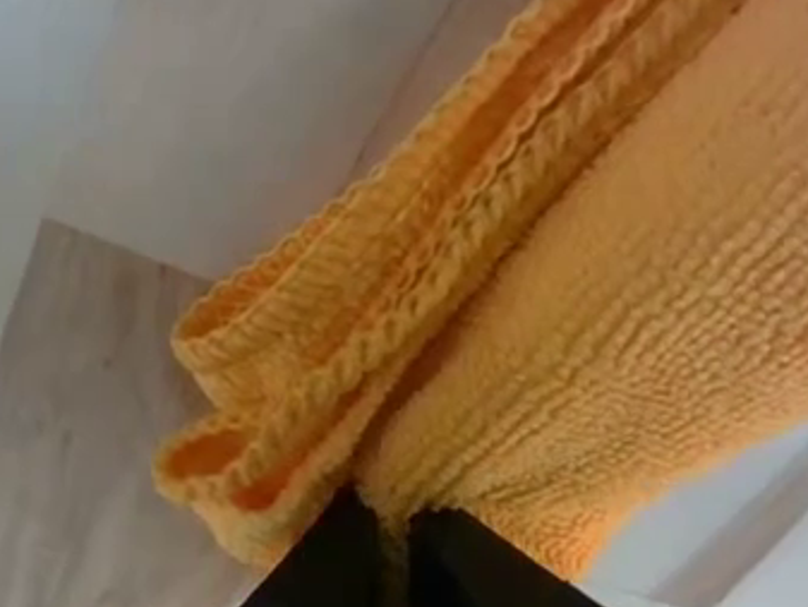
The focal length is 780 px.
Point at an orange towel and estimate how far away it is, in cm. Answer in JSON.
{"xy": [727, 188], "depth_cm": 8.5}
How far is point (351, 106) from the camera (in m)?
0.090
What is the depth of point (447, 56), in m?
0.088
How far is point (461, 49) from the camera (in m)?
0.088
